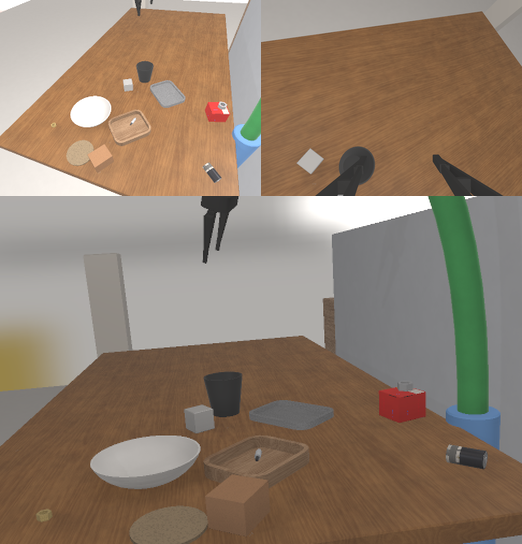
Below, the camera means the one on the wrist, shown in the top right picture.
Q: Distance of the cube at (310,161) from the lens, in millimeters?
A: That's 373 mm.
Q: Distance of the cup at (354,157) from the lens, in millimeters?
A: That's 442 mm.
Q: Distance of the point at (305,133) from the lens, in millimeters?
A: That's 426 mm.
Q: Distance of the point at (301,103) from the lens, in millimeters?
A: That's 449 mm.
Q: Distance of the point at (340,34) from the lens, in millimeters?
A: That's 578 mm.
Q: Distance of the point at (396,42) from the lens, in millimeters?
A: That's 657 mm.
